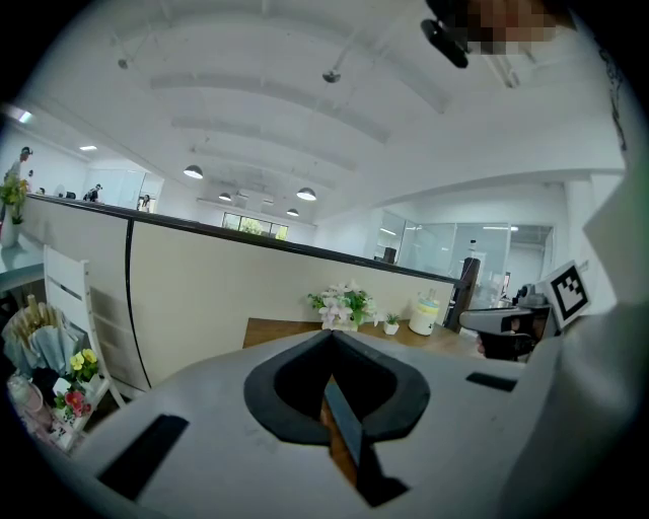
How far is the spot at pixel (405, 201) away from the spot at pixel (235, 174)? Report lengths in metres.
They're about 5.272 m apart.
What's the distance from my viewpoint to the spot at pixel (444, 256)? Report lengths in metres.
I'd estimate 3.293 m.
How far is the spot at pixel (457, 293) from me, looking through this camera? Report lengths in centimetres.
About 119.4 cm.
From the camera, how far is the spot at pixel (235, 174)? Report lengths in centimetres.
The spot at pixel (235, 174) sits about 442.9 cm away.
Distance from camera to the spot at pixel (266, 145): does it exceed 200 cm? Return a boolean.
true
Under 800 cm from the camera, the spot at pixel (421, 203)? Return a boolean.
true
